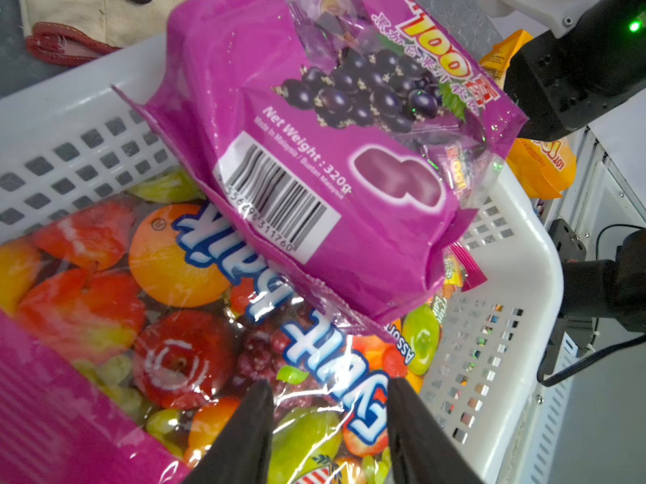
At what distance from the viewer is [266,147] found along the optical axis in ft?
0.313

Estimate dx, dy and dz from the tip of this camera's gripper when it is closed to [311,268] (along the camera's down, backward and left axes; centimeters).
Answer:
(-4.0, -0.4, 0.5)

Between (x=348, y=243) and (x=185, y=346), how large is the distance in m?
0.089

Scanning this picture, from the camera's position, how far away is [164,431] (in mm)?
122

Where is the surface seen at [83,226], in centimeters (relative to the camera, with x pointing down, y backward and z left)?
(-0.6, -11.9, 10.4)

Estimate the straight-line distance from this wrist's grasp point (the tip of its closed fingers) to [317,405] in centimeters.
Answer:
5.9

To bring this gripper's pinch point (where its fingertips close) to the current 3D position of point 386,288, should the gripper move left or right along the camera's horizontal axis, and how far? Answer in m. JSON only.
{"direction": "right", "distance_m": 0.021}

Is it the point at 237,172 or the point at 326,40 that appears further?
the point at 326,40

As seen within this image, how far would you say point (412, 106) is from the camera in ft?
0.416

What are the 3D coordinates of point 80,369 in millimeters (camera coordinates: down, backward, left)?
(49, -113, 99)

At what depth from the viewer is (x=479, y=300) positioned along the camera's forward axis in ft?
0.742

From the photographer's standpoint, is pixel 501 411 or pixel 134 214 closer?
pixel 134 214

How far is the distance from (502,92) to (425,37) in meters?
0.056

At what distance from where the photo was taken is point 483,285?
23.4 centimetres

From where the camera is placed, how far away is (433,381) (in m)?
0.199

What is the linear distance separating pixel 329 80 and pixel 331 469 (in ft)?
0.596

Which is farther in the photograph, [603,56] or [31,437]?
[603,56]

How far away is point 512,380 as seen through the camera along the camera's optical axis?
0.564ft

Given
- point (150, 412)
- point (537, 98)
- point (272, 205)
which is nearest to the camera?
point (272, 205)

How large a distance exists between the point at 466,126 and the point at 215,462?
15.6cm

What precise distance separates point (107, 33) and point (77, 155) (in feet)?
0.460

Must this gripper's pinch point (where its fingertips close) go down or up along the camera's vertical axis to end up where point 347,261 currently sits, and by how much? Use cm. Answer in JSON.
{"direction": "up", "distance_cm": 4.3}

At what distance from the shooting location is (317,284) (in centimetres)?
9.7

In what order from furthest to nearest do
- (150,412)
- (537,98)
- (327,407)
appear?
1. (537,98)
2. (327,407)
3. (150,412)

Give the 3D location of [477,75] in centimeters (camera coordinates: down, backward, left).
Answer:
(-9.0, -15.5, -8.9)

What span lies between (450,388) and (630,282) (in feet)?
0.733

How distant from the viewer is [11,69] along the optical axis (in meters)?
0.183
